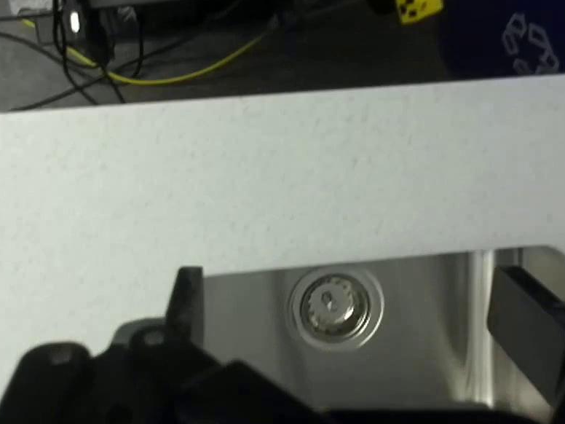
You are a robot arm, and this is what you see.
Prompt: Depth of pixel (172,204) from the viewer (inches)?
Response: 17.5 inches

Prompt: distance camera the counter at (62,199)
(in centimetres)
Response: 42.9 centimetres

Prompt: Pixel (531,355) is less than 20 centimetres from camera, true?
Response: yes

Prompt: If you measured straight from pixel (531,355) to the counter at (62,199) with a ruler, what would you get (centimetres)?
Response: 38.1 centimetres

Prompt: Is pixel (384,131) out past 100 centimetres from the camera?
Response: no

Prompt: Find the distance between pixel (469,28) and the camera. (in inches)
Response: 47.9 inches

